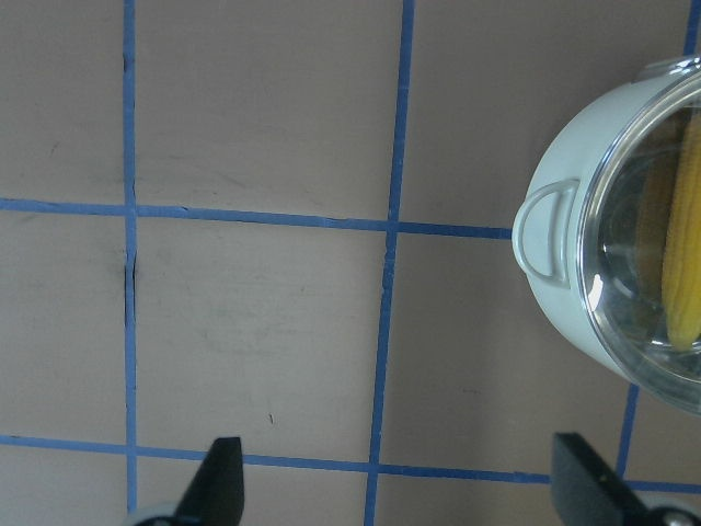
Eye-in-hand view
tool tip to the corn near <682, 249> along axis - 22.3 cm
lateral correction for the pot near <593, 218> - Right by 13.9 cm
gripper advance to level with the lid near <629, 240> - 27.0 cm
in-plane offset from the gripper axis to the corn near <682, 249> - Right by 23.4 cm; up by 4.6 cm
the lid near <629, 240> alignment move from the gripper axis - Right by 21.9 cm; up by 5.0 cm
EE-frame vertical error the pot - Up by 6.9 cm
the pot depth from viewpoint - 32.0 cm
